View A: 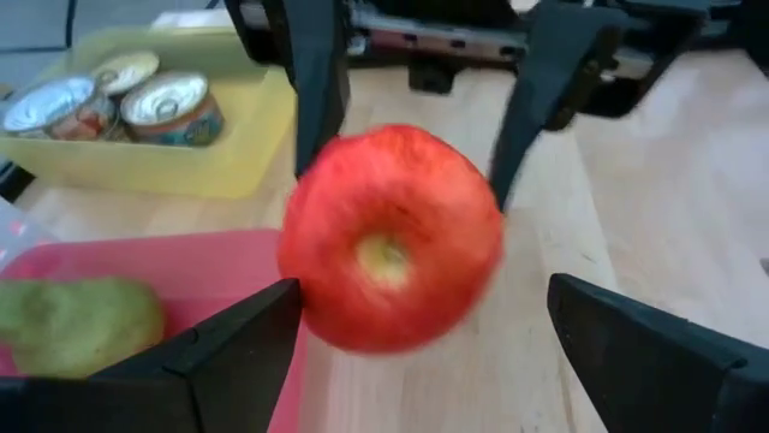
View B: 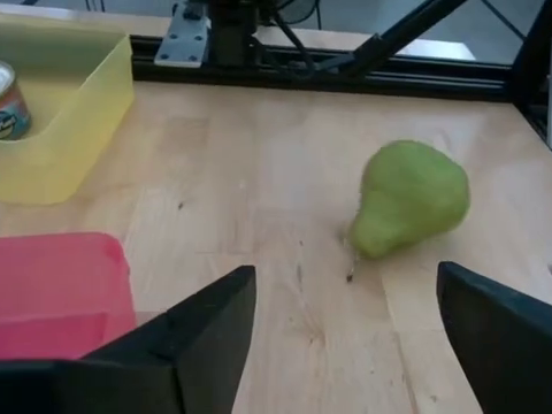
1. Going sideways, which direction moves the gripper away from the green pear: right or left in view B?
left
